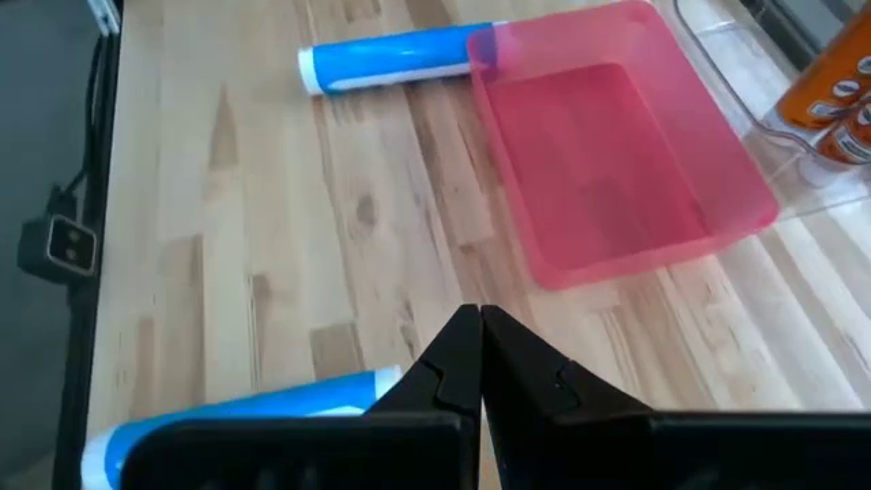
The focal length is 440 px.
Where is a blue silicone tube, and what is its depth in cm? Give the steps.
Pixel: (422, 55)
Endpoints: (396, 35), (403, 81)
Span in the image = √((403 - 396)² + (81 - 35)²) = 47 px
Actual span ≈ 4.5 cm
Distance = focal length · actual span / span in the image = 440 · 4.5 / 47 = 42.1 cm
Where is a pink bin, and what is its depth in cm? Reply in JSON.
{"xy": [636, 188], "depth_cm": 41.5}
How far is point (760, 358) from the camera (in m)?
0.348
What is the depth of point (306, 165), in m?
0.443
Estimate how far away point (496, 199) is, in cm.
41.8
